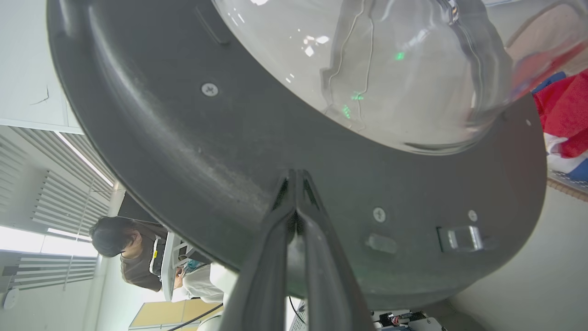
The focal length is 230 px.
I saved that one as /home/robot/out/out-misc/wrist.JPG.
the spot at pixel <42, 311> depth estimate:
2.21 m.
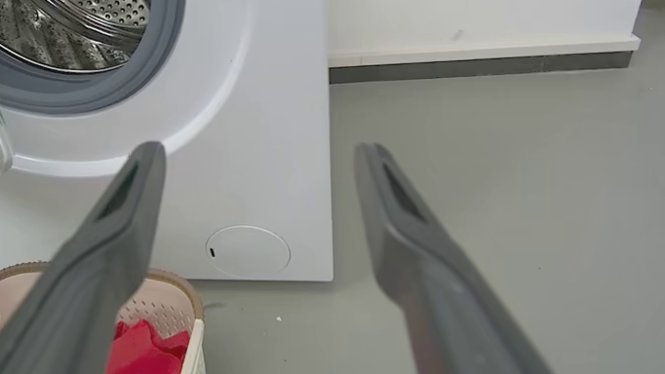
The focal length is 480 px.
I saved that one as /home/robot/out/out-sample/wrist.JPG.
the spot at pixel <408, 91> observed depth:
1.12 m.
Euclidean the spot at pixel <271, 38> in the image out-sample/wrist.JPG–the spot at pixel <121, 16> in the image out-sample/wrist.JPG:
0.50 m.
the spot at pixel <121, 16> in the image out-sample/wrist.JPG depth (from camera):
0.79 m.
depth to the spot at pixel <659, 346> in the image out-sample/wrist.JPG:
0.67 m.
